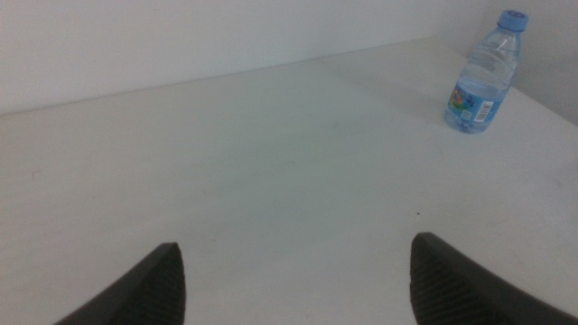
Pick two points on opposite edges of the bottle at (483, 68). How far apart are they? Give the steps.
Actual size ≈ 6.0 cm
Edge pixels: (468, 60), (510, 82)
Apparent size = √((510 - 468)² + (82 - 60)²) = 47 px
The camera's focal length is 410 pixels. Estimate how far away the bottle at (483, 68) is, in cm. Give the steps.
Depth = focal length · actual size / apparent size = 410 · 6.0 / 47 = 52.3 cm
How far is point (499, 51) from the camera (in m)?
0.504
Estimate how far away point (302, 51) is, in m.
0.689
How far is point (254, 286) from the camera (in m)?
0.377
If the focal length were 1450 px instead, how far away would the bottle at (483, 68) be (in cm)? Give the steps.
Depth = focal length · actual size / apparent size = 1450 · 6.0 / 47 = 185.1 cm
